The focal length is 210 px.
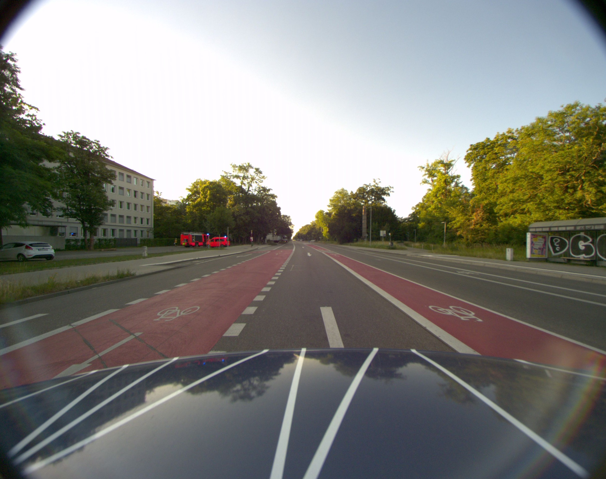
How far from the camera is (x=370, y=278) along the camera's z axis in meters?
9.07

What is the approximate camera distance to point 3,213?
1277cm

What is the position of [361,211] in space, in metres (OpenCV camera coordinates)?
(20.36, -10.88, 75.25)

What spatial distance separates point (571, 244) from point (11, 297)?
27.4 metres

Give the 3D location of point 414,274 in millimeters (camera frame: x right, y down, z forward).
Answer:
(5358, 1606, 10355)

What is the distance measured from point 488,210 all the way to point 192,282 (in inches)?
1506

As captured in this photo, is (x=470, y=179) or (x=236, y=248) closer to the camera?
(x=236, y=248)

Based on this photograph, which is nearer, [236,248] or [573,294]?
[573,294]

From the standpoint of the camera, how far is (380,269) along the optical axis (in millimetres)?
12184

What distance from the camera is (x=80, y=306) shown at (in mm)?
5748

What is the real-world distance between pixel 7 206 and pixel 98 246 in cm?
2334

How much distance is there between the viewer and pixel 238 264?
48.0ft

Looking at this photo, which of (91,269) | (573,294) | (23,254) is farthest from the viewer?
(23,254)

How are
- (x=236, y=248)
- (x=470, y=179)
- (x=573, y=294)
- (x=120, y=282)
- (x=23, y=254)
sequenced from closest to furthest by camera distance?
(x=573, y=294), (x=120, y=282), (x=23, y=254), (x=236, y=248), (x=470, y=179)

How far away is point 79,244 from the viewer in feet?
105

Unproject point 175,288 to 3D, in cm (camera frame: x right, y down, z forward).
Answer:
(-474, 170, 785)

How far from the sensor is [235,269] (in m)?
12.3

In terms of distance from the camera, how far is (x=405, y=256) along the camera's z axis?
22.5 m

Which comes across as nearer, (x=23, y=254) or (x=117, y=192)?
(x=23, y=254)

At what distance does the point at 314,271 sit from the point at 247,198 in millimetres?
45359

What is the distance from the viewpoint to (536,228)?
15.2m

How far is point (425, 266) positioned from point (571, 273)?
6.32 m

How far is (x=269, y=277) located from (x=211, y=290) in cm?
271
